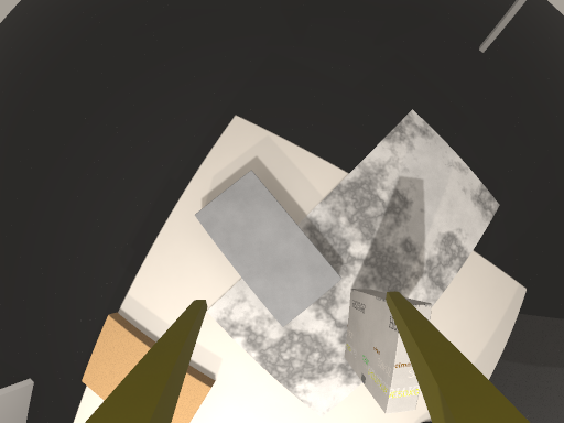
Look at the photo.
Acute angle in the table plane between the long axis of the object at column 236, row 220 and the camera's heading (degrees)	40°
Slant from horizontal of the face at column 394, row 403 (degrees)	1°
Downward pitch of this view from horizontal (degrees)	79°
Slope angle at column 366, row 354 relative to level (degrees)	90°
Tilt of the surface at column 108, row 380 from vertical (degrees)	90°
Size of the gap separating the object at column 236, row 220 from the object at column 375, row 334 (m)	0.024 m
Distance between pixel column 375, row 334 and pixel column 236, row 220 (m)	0.206 m
